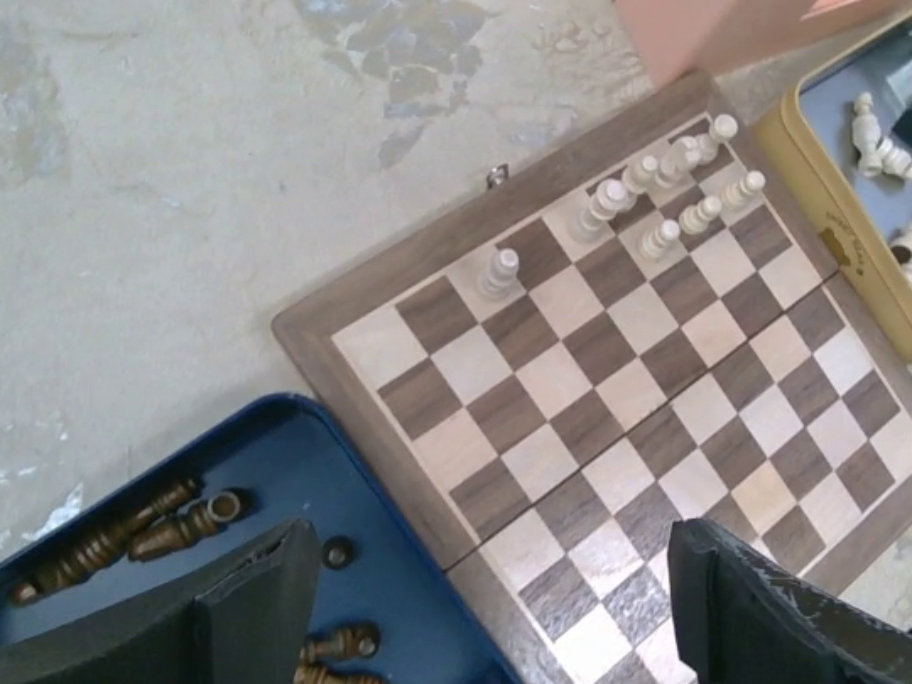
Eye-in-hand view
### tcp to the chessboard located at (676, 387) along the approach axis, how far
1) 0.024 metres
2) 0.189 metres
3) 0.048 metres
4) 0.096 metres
2)

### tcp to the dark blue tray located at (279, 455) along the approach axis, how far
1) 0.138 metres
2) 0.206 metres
1)

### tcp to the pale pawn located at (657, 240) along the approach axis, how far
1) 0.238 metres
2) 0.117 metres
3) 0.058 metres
1)

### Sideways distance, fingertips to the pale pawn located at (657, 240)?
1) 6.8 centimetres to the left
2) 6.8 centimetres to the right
2)

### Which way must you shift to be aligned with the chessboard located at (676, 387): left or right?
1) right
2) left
1)

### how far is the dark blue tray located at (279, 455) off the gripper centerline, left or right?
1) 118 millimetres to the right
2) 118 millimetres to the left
2)

